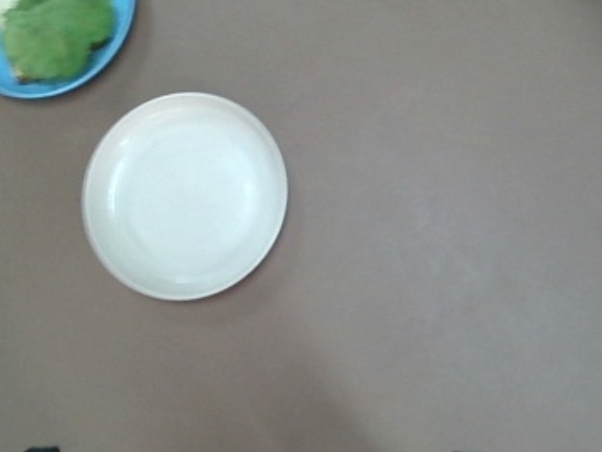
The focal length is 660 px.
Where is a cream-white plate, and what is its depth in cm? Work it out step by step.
Location: (186, 178)
Edge pixels: (109, 271), (259, 122)
Apparent size = sqrt((259 - 109)^2 + (271 - 122)^2) = 211 px
Real size ≈ 20.1 cm
Distance = focal length * real size / apparent size = 660 * 20.1 / 211 = 62.9 cm
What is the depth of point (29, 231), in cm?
66.9
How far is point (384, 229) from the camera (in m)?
0.619
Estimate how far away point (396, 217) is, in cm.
61.9
